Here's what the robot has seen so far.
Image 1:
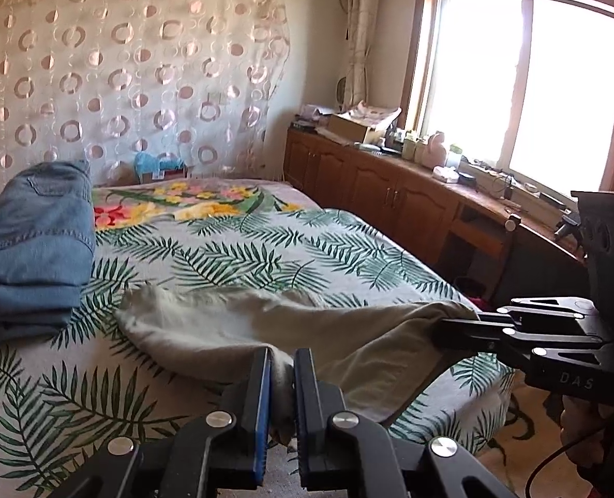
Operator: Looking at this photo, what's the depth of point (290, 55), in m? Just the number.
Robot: 2.07
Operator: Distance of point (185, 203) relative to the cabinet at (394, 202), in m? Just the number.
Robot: 1.09
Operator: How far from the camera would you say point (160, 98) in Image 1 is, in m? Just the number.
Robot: 1.74
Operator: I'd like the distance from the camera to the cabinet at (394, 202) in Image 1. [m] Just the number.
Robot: 1.72
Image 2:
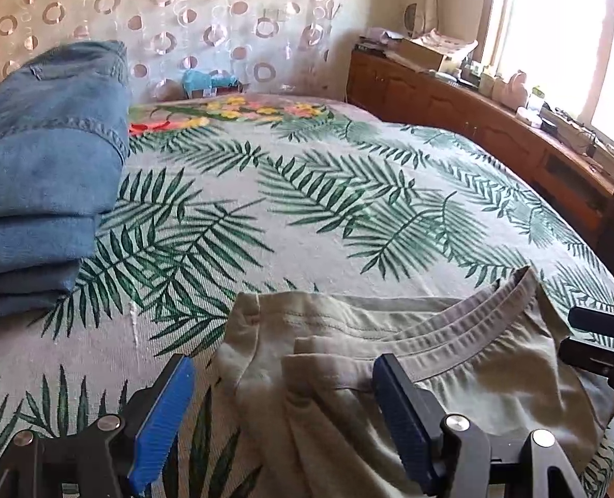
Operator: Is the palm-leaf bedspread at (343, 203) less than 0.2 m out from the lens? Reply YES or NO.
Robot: NO
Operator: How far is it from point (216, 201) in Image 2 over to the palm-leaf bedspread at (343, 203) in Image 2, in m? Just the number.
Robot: 0.10
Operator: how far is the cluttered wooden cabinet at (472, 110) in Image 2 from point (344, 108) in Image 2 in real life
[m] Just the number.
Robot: 0.64
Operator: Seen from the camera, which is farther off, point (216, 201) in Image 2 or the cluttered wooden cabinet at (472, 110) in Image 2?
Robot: cluttered wooden cabinet at (472, 110) in Image 2
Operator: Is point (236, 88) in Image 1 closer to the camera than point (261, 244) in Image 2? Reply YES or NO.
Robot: NO
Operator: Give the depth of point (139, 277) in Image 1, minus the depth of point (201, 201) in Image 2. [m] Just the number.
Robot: 0.13
